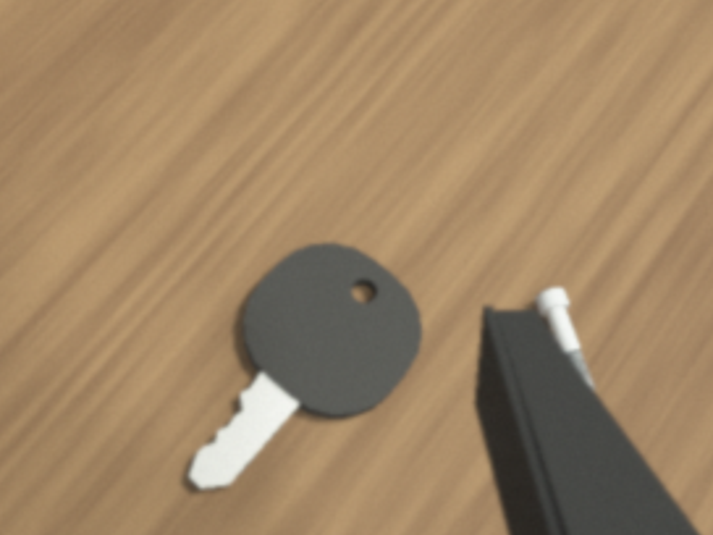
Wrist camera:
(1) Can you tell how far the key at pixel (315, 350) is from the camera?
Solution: 8.0 inches
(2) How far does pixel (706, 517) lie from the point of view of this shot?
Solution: 8.1 inches
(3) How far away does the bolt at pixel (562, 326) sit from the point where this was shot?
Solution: 8.2 inches
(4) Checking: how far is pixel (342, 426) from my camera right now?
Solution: 7.9 inches
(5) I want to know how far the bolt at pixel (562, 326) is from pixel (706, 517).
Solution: 1.3 inches
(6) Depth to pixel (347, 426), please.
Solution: 7.9 inches
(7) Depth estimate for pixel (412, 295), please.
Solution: 8.3 inches
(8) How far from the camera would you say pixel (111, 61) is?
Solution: 8.6 inches
